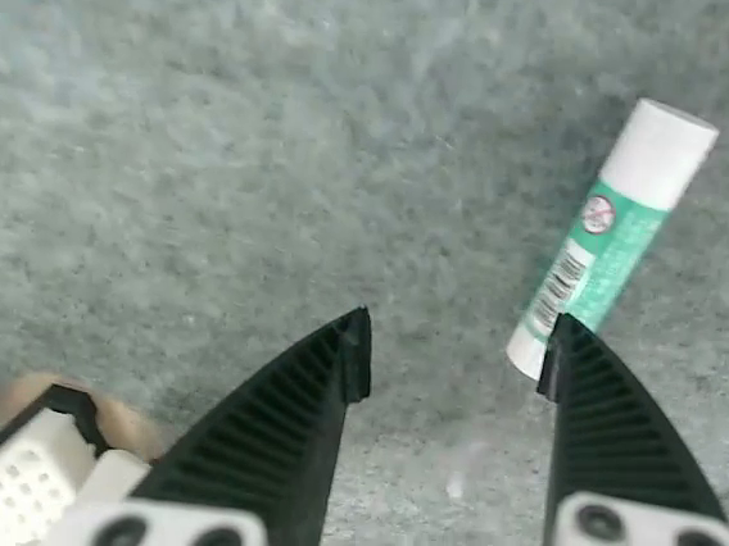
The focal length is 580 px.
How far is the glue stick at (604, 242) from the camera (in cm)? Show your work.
Physical span ≈ 1.9 cm
Edge pixels: (572, 225), (638, 260)
Span in pixels = √((638 − 572)² + (260 − 225)²) = 75 px
Distance = focal length × physical span ÷ span in pixels = 580 × 1.9 ÷ 75 = 14.7 cm
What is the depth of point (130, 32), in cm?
14.9
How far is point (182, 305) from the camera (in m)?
0.18
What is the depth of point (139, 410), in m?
0.20
